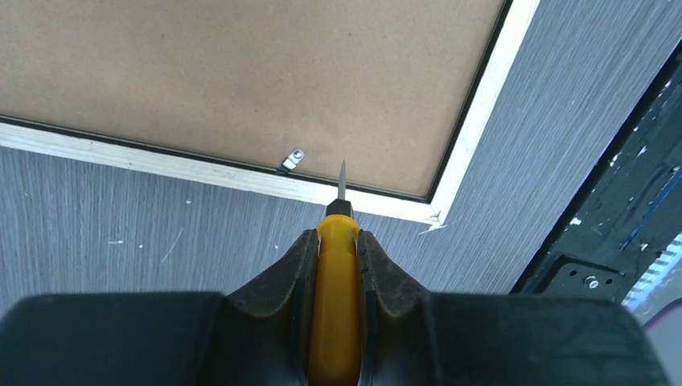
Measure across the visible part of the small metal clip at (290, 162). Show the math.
Physical span: about 2.2 cm
Opposite edges: (281, 174), (302, 150)
Span in the image = sqrt((302 - 281)^2 + (174 - 150)^2) = 32 px
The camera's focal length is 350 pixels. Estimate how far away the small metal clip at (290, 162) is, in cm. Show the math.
Depth = focal length * physical span / span in the image = 350 * 2.2 / 32 = 24.1 cm
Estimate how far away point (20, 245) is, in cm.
25.3
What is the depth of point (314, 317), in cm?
10.2
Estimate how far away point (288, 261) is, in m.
0.105
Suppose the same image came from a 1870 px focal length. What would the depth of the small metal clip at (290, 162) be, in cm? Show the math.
Depth = focal length * physical span / span in the image = 1870 * 2.2 / 32 = 128.6 cm
